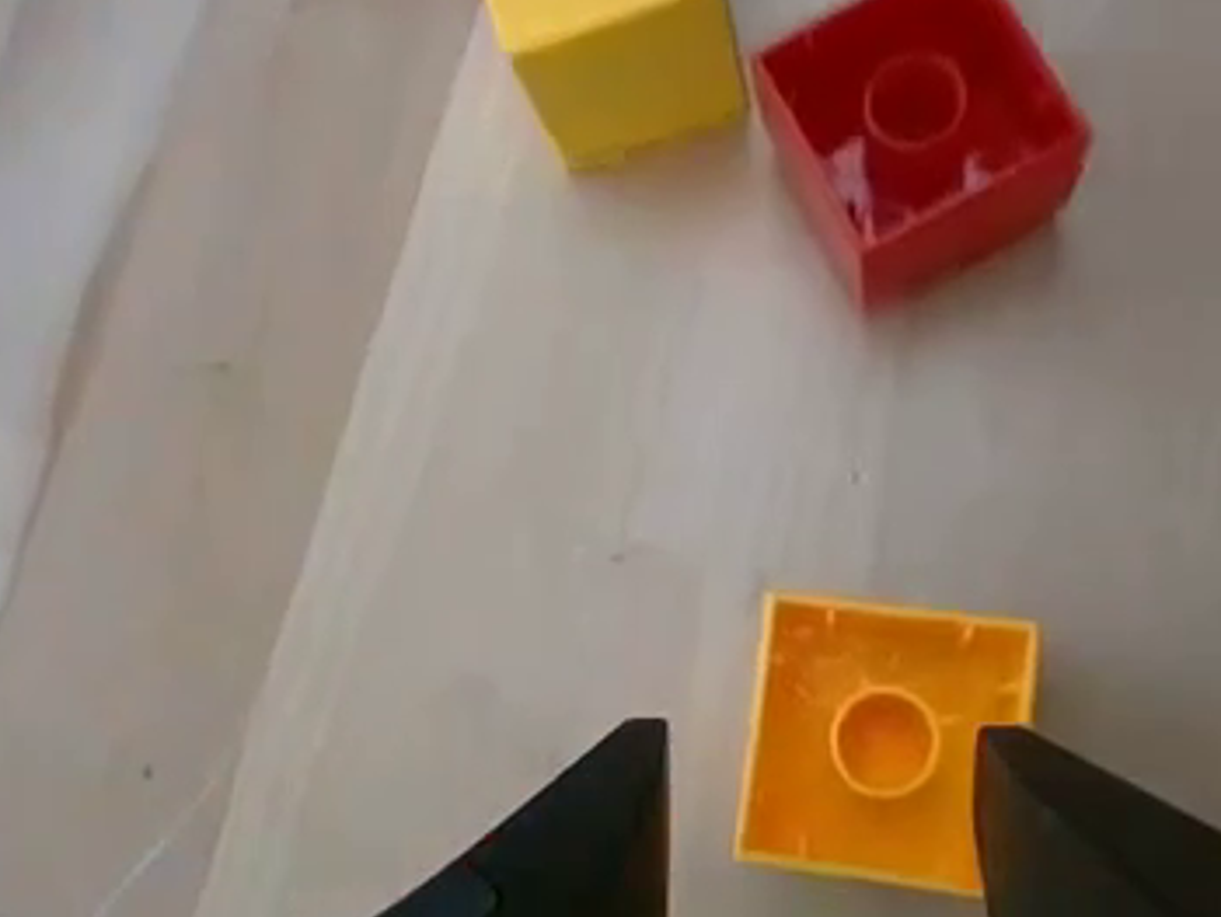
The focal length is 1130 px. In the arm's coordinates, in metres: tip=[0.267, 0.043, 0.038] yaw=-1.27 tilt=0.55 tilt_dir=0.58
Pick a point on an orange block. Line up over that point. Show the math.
Orange block: at (884, 678)
Spot straight below the gripper: (813, 778)
Error right in the image ~ 0.009 m
Error up in the image ~ 0.012 m
Image right, in the arm's axes = (cos(yaw), sin(yaw)) = (cos(-1.27), sin(-1.27)) = (0.296, -0.955)
Image up, in the arm's axes = (-sin(yaw), cos(yaw)) = (0.955, 0.296)
Move = error right * image right + error up * image up = 0.009 * (0.296, -0.955) + 0.012 * (0.955, 0.296) = (0.014, -0.005) m
New position = tip + move = (0.267, 0.043) + (0.014, -0.005) = (0.281, 0.038) m
Distance to move = sqrt(0.014**2 + (-0.005)**2) = 0.015 m
Lined up already (within 0.02 m)? 0.015 < 0.02, so yes
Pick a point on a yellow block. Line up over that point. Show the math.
Yellow block: at (605, 8)
Spot straight below the gripper: (813, 778)
Error right in the image ~ -0.023 m
Error up in the image ~ 0.094 m
Image right, in the arm's axes = (cos(yaw), sin(yaw)) = (cos(-1.27), sin(-1.27)) = (0.296, -0.955)
Image up, in the arm's axes = (-sin(yaw), cos(yaw)) = (0.955, 0.296)
Move = error right * image right + error up * image up = -0.023 * (0.296, -0.955) + 0.094 * (0.955, 0.296) = (0.083, 0.050) m
New position = tip + move = (0.267, 0.043) + (0.083, 0.050) = (0.350, 0.093) m
Distance to move = sqrt(0.083**2 + 0.050**2) = 0.097 m
Lined up already (within 0.02 m)? 0.097 >= 0.02, so no
